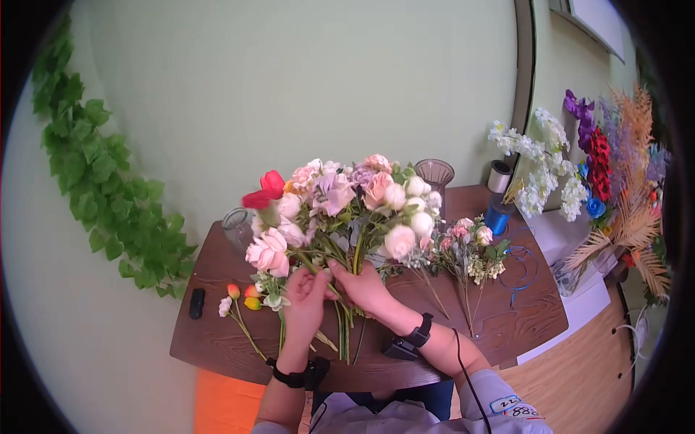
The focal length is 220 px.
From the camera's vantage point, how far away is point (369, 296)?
33.7 centimetres

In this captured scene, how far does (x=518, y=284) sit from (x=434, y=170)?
39.0cm

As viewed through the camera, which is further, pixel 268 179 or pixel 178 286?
pixel 178 286

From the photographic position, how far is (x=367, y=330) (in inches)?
17.63

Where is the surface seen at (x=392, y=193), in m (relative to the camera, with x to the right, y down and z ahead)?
(0.060, -0.024, 0.249)

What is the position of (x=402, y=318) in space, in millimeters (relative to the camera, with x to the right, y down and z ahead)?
(102, 172, 326)

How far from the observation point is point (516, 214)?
569 mm

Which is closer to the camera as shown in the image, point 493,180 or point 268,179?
point 268,179

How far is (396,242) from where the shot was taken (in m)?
0.23

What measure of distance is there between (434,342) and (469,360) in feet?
0.28

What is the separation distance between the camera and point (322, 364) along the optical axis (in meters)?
0.33

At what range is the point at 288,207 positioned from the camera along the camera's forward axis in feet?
0.91

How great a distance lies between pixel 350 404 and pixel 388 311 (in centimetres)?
39.7

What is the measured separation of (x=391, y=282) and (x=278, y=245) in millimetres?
391

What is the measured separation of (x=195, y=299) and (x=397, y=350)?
0.62m

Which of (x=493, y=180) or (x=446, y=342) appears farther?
(x=493, y=180)

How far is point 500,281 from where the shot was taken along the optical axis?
45.1 centimetres

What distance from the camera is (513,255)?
486 mm

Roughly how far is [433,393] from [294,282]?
524mm

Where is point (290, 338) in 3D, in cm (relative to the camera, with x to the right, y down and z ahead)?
(-8.0, 20.1, 31.2)

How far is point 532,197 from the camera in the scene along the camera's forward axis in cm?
48.5
